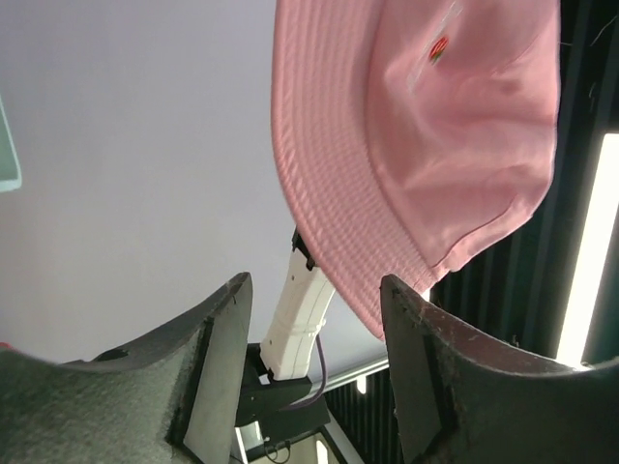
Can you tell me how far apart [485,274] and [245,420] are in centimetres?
242.4

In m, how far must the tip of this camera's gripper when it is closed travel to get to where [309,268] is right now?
0.307

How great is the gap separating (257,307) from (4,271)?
0.491 metres

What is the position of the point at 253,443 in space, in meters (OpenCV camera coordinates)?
(-0.173, 0.602, 1.070)

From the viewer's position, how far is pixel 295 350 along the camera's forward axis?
49.8cm

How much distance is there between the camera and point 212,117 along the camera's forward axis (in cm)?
72.8

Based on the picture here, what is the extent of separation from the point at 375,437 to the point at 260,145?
414.2 centimetres

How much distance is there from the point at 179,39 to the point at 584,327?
2.221 m

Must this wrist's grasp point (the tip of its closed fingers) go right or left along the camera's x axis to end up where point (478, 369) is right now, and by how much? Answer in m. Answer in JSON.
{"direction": "right", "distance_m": 0.025}

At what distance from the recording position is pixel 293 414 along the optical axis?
3.601 feet

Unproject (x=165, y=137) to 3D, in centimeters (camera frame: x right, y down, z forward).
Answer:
(-27.8, -17.8, 70.3)

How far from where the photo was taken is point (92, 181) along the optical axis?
26.48 inches

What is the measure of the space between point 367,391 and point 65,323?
3.872m

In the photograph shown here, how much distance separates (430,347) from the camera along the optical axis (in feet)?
0.274

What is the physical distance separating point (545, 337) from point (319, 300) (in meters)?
2.287

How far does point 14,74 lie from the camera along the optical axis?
583mm

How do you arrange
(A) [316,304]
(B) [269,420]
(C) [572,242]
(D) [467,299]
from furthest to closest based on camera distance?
(D) [467,299] → (C) [572,242] → (B) [269,420] → (A) [316,304]

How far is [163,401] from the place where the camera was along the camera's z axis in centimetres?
6.5

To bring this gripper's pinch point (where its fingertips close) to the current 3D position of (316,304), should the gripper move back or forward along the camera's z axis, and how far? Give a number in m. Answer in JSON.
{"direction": "forward", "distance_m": 0.328}

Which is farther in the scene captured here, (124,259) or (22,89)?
(124,259)

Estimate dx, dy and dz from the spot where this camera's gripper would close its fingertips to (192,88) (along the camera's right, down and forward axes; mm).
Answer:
(-226, -287, 548)

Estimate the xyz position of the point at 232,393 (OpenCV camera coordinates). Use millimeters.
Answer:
(-25, 50, 116)

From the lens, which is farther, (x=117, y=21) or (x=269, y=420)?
(x=269, y=420)

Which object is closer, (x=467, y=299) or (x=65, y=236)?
(x=65, y=236)

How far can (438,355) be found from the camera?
0.079 m

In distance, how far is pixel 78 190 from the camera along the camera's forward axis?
0.668 metres

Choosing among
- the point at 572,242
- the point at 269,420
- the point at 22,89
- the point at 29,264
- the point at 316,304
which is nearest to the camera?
the point at 316,304
